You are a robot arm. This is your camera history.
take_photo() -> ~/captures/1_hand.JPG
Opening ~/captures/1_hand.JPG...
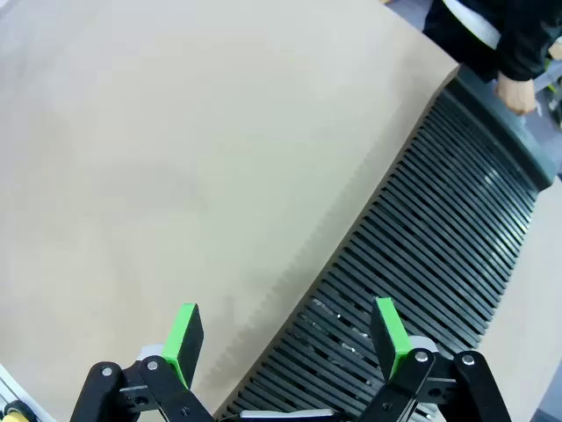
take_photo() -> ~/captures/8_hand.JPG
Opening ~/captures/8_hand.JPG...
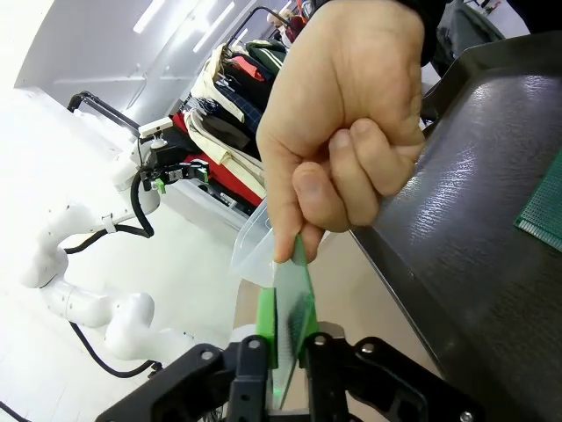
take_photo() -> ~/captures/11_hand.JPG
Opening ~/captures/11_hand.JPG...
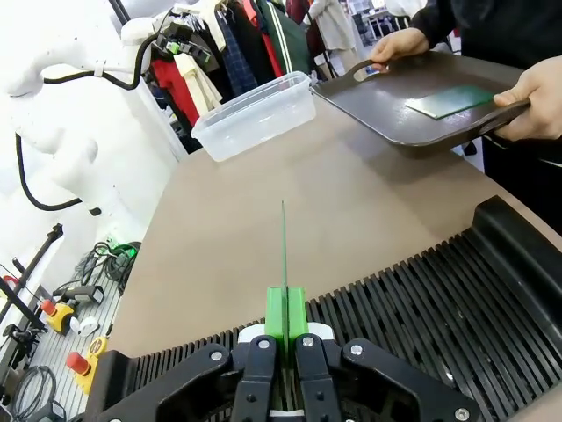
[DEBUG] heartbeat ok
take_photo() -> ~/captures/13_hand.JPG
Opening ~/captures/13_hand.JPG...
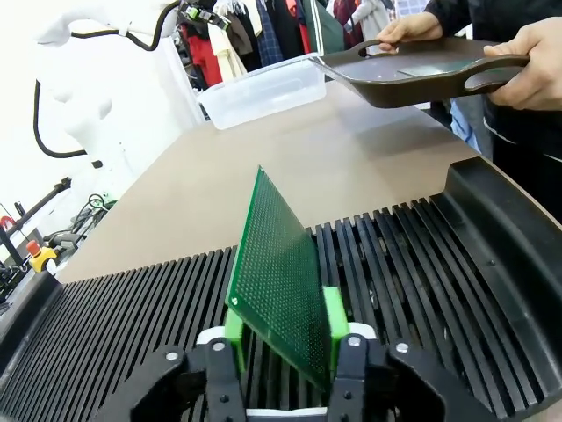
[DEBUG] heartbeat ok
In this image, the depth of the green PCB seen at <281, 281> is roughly 6 inches.
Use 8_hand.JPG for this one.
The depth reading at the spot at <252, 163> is 73 inches.
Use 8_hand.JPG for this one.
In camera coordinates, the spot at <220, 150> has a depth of 68 inches.
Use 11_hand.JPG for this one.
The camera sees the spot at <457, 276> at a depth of 10 inches.
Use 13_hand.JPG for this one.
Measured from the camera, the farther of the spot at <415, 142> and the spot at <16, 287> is the spot at <16, 287>.
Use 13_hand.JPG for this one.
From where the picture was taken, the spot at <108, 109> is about 35 inches away.
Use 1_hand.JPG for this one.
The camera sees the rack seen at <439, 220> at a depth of 11 inches.
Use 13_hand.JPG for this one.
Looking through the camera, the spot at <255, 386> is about 6 inches away.
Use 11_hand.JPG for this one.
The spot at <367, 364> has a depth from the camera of 4 inches.
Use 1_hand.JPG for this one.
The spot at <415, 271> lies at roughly 10 inches from the camera.
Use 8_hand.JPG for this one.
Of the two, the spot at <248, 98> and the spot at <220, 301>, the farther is the spot at <220, 301>.
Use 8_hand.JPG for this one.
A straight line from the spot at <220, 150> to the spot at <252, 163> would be 9 inches long.
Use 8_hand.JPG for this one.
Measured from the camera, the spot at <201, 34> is 172 inches away.
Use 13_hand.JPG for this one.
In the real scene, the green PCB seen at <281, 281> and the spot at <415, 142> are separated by 12 inches, point to point.
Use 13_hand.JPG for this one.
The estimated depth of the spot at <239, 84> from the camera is 28 inches.
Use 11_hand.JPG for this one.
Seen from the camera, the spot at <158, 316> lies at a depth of 16 inches.
